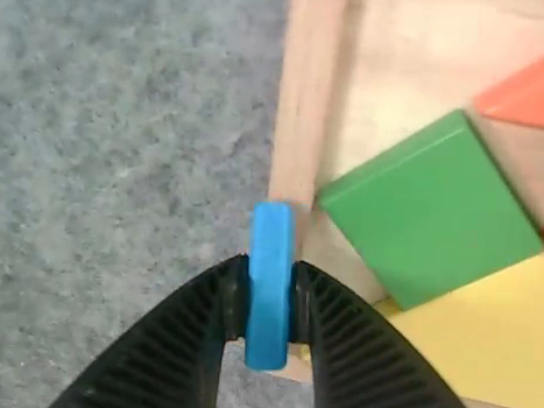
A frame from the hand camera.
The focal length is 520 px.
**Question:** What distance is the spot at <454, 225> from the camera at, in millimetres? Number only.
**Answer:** 113

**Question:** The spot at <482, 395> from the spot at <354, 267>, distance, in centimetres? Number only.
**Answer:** 4.8

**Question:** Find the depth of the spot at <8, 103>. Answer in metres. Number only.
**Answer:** 0.134

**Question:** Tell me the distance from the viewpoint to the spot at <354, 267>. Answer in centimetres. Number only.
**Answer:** 13.3

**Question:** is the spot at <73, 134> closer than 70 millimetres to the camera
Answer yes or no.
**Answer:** no

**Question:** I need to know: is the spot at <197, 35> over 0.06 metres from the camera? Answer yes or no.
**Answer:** yes

